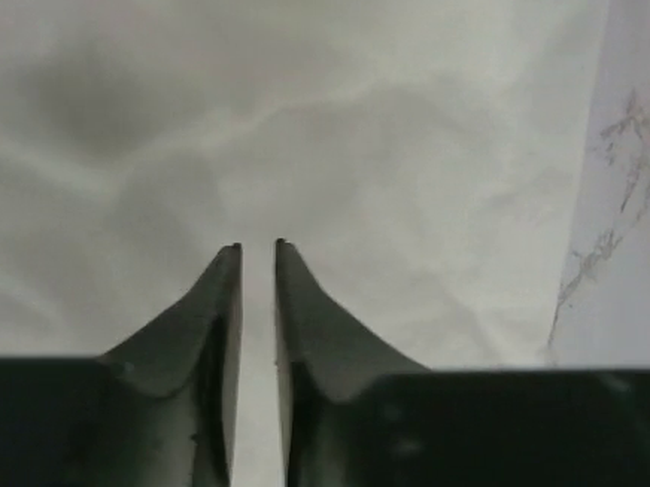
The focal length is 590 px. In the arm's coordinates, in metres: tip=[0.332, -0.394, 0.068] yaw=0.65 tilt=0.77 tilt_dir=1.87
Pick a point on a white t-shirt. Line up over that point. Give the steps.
White t-shirt: at (269, 49)
Where the gripper would land: (206, 213)
Gap right in the picture ≈ 0.022 m
Gap up in the picture ≈ 0.055 m
Picture right, in the arm's axes = (cos(yaw), sin(yaw)) = (cos(0.65), sin(0.65)) = (0.796, 0.605)
Picture up, in the arm's axes = (-sin(yaw), cos(yaw)) = (-0.605, 0.796)
Move = gap right × picture right + gap up × picture up = 0.022 × (0.796, 0.605) + 0.055 × (-0.605, 0.796) = (-0.016, 0.057) m
New position = tip + move = (0.332, -0.394) + (-0.016, 0.057) = (0.316, -0.337) m
Distance to move = √((-0.016)² + 0.057²) = 0.059 m
Lined up before the move (within 0.02 m)? 0.059 ≥ 0.02, so no
